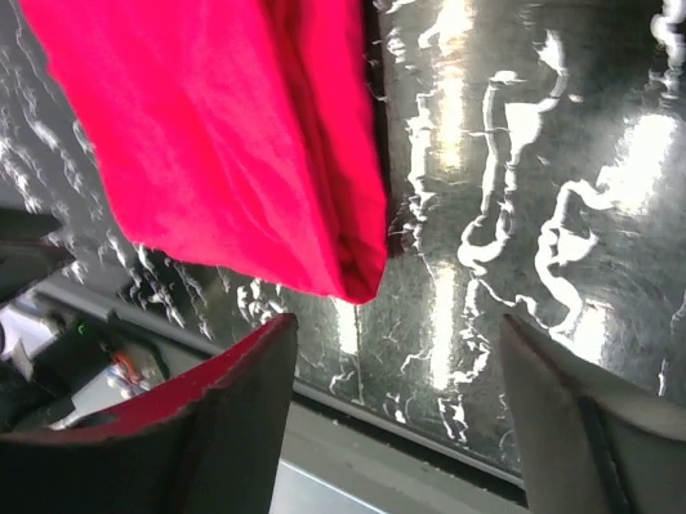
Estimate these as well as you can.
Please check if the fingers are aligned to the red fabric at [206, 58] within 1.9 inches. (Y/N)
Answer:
N
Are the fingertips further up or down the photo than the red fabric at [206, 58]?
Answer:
down
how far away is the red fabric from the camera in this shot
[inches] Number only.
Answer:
8.7
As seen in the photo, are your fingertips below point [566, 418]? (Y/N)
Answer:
N
